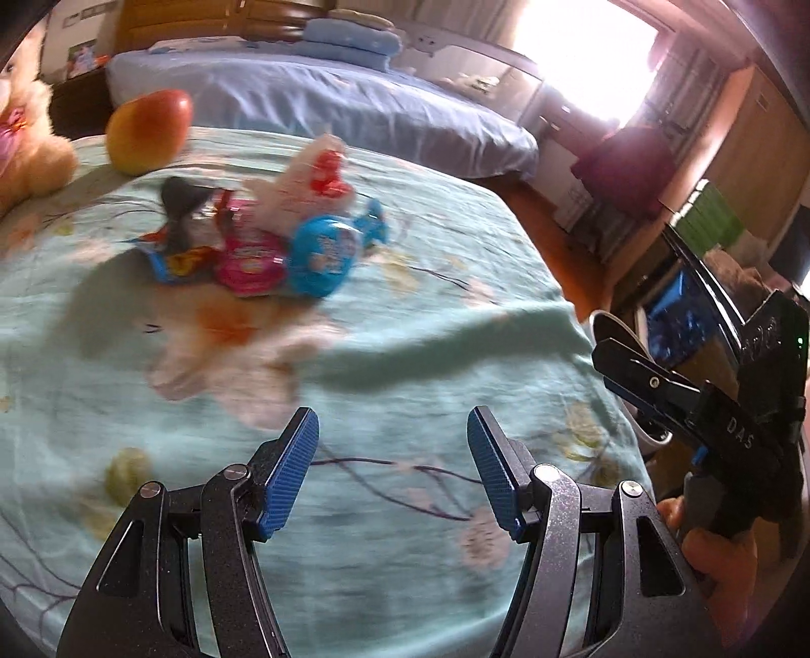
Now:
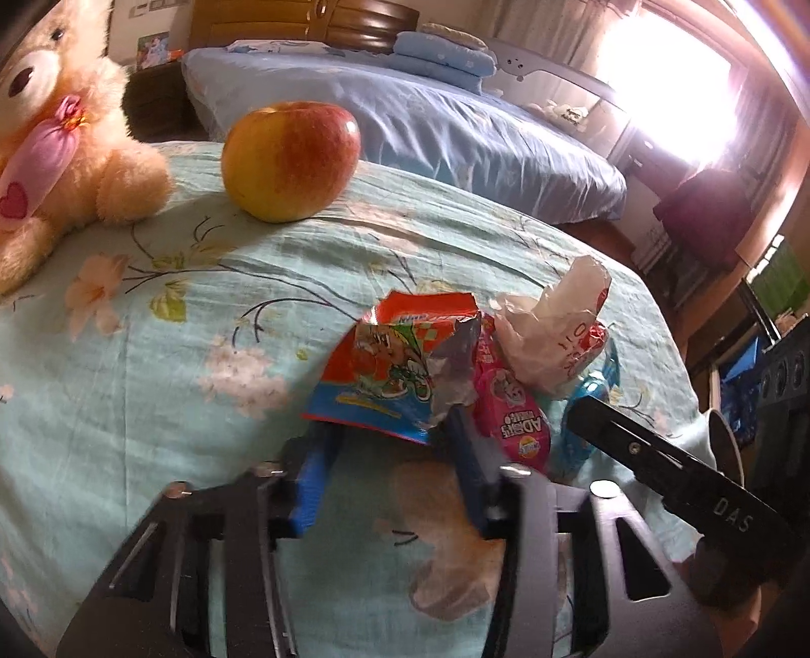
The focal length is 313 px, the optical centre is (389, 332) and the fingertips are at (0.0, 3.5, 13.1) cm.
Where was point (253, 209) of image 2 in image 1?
[123, 168]
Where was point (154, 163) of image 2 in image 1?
[64, 149]
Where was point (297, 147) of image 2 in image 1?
[140, 121]
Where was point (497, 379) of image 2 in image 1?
[243, 229]
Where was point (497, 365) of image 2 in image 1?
[246, 221]
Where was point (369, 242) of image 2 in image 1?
[192, 174]
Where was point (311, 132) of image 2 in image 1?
[149, 110]
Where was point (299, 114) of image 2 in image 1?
[143, 100]
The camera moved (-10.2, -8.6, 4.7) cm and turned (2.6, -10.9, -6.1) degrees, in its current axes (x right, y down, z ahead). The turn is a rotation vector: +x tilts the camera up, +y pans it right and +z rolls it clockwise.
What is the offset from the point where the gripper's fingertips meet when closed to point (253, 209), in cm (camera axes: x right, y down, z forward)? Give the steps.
Match in image 1: (123, 168)
Lens distortion: too large to triangulate
Estimated depth ≈ 17.3 cm
Right of the camera ≈ -8.6 cm
Down from the camera ≈ -7.8 cm
From the fingertips = (right, down, depth) − fingertips = (-8.6, -7.8, 17.3) − (0.0, 3.5, 13.1) = (-8.6, -11.3, 4.2) cm
Between the fingers? no
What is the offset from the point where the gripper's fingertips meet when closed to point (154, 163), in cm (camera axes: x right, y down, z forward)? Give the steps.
Match in image 1: (64, 149)
Lens distortion: too large to triangulate
Estimated depth ≈ 14.3 cm
Right of the camera ≈ -15.9 cm
Down from the camera ≈ -11.5 cm
From the fingertips = (right, down, depth) − fingertips = (-15.9, -11.5, 14.3) − (0.0, 3.5, 13.1) = (-15.9, -15.0, 1.2) cm
Between the fingers? no
